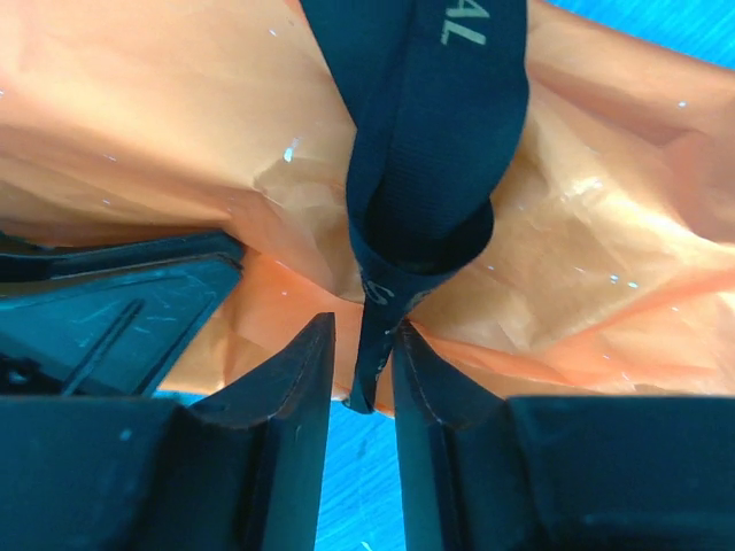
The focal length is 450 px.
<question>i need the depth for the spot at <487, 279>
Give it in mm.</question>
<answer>164</answer>
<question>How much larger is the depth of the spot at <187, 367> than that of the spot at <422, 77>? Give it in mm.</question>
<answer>79</answer>
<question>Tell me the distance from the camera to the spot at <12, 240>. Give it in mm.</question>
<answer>179</answer>
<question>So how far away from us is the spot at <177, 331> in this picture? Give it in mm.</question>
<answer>172</answer>
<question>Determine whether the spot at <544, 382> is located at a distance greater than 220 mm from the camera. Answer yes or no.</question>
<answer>No</answer>
